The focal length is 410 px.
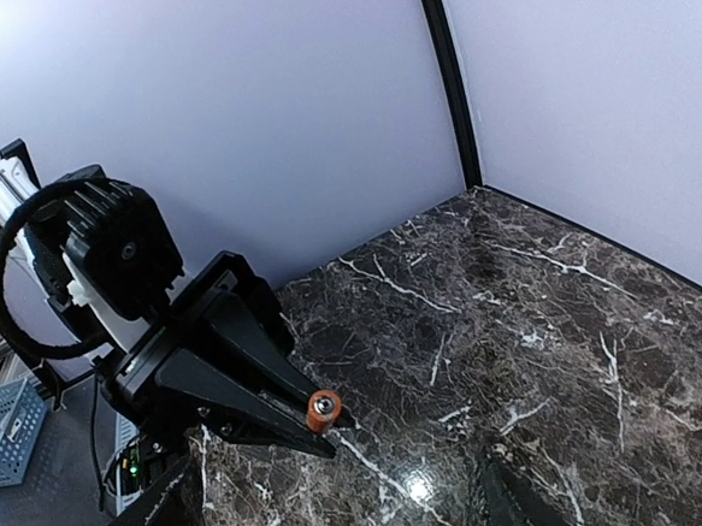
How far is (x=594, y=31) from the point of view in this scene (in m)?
0.454

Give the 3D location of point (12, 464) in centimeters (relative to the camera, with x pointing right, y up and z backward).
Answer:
(-57.8, -34.5, -48.1)

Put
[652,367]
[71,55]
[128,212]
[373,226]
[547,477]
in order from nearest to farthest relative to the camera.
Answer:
[128,212]
[547,477]
[652,367]
[71,55]
[373,226]

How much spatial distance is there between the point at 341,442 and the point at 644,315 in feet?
1.394

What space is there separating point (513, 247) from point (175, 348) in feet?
1.976

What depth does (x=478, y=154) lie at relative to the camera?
34.22 inches

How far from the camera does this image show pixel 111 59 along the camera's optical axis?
52.4cm

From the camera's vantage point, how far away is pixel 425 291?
0.635 meters

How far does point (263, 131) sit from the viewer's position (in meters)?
0.687

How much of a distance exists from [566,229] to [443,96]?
0.384 metres

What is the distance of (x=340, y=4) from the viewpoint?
0.651 meters

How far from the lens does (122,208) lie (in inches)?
4.95

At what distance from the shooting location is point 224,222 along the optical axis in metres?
0.717

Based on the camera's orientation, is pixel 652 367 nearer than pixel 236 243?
Yes

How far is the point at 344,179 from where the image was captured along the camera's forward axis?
0.793 m

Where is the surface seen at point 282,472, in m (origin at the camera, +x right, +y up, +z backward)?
(-0.079, -0.245, -0.435)

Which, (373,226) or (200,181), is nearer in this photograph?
(200,181)

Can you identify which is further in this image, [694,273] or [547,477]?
[694,273]

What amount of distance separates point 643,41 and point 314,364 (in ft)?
2.101

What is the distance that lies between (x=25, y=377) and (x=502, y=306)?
854mm

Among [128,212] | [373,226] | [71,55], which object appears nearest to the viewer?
[128,212]

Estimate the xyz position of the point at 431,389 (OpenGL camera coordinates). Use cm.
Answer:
(9.9, -15.3, -47.9)

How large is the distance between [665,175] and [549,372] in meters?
0.331
